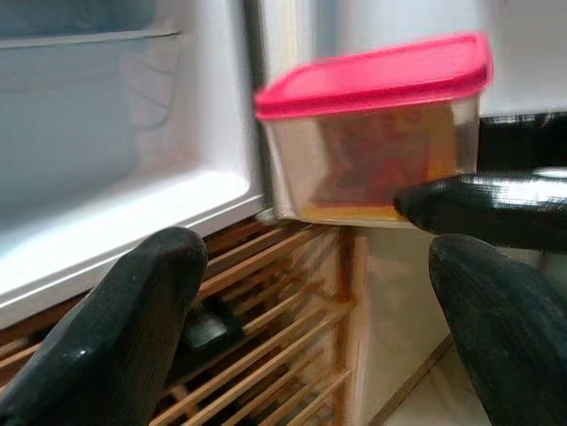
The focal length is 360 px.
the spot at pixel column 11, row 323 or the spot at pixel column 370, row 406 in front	the spot at pixel column 11, row 323
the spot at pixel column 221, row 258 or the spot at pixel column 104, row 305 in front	the spot at pixel column 104, row 305
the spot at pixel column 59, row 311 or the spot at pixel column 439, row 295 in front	the spot at pixel column 439, row 295
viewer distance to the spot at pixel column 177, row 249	8.3 cm
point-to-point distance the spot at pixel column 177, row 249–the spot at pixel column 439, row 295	6.5 cm
